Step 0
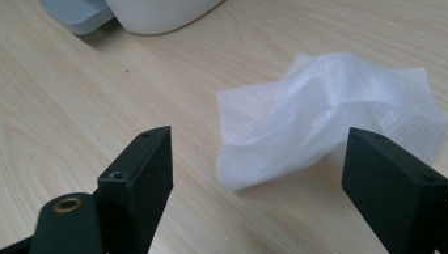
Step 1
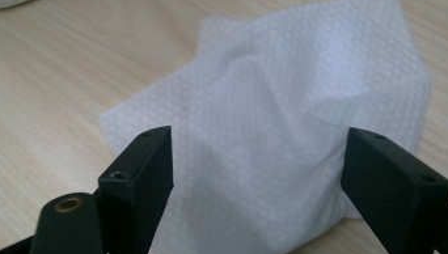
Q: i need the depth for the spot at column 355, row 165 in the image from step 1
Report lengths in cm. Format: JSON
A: {"value_cm": 8.4}
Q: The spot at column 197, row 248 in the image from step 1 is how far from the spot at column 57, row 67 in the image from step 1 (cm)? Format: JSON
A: {"value_cm": 10.9}
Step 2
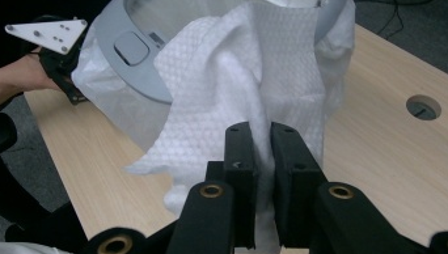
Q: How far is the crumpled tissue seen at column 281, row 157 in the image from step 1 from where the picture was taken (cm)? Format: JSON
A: {"value_cm": 9.3}
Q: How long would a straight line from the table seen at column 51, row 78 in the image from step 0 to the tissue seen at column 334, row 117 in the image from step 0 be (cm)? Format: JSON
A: {"value_cm": 22.1}
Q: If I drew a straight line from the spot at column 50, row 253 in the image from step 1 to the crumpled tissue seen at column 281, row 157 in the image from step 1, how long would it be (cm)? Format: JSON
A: {"value_cm": 6.6}
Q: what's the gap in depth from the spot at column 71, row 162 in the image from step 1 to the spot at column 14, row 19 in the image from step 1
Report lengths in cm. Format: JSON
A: {"value_cm": 2.6}
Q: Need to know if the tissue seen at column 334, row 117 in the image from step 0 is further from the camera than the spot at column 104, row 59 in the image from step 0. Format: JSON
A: {"value": false}
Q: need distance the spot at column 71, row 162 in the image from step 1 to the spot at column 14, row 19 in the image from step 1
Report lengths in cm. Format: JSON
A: {"value_cm": 8.7}
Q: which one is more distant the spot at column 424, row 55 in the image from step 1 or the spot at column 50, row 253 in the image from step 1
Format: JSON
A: {"value": "spot at column 424, row 55 in the image from step 1"}
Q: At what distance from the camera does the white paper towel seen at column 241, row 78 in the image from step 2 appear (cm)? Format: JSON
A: {"value_cm": 11.6}
